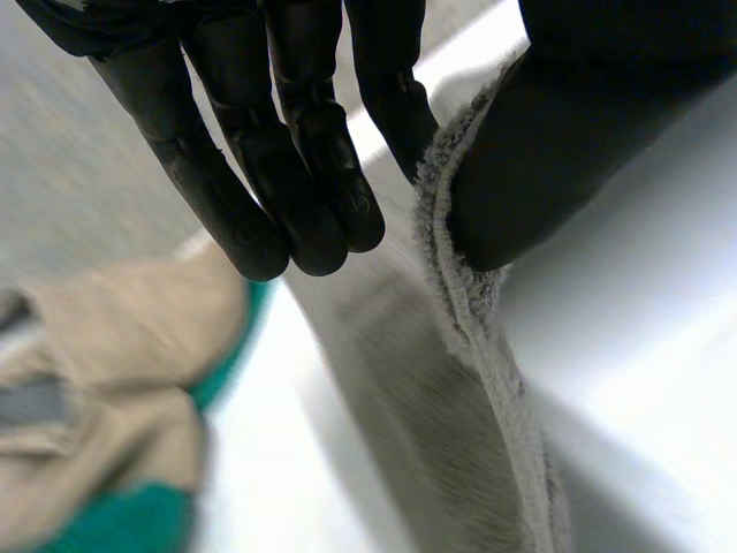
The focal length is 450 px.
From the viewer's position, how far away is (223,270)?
1.024ft

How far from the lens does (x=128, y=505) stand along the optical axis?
200mm

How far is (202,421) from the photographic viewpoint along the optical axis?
10.01 inches

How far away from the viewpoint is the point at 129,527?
0.635ft
